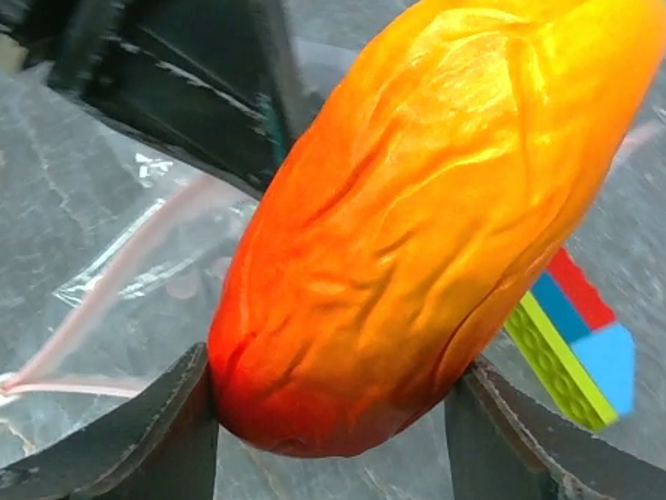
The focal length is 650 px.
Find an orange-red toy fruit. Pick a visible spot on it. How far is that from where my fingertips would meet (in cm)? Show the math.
Where the fingertips would meet: pixel (336, 354), depth ≈ 15.0 cm
Orange-red toy fruit: pixel (432, 189), depth ≈ 10.2 cm
Forward = object depth − fingertip depth = 10.2 − 15.0 = -4.8 cm
Right of the fingertips ≈ 1.6 cm
Down from the fingertips ≈ -3.1 cm
Total distance = √(forward² + right² + down²) = √((-4.8)² + 1.6² + (-3.1)²) = 5.9 cm
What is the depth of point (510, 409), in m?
0.102
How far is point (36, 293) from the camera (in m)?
0.386
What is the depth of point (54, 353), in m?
0.368
